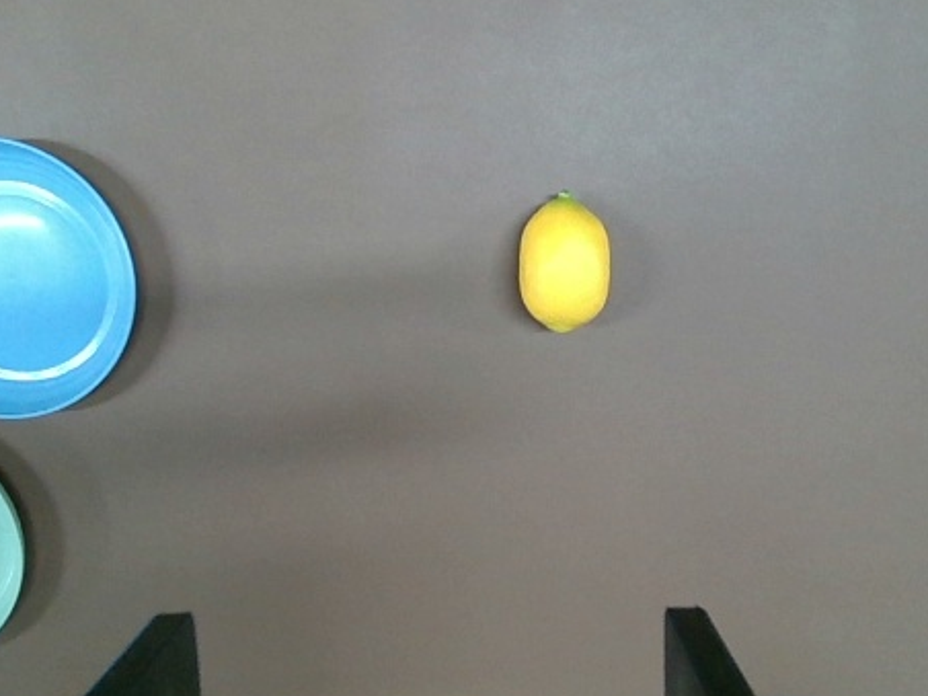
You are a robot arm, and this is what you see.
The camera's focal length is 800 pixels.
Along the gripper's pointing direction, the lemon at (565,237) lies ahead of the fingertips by 34.3 centimetres.
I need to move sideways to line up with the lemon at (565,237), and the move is 6.4 centimetres to the right.
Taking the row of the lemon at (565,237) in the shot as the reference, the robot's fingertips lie below it.
